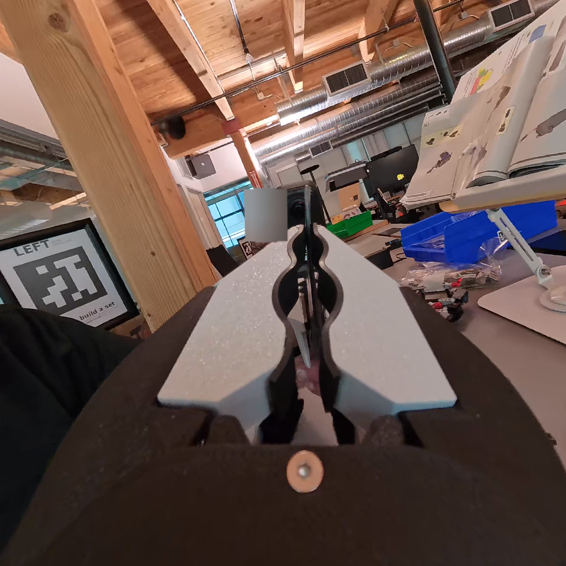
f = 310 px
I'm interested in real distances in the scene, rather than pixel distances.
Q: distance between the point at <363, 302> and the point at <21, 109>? I get 344.2 cm.
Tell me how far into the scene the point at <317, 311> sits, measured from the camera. Maybe 16.9 cm.
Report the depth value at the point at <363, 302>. Around 8.8 cm.
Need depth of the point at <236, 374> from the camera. Approximately 7.2 cm.
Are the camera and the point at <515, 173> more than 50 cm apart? no
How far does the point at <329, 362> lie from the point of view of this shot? Its depth is about 7.3 cm.
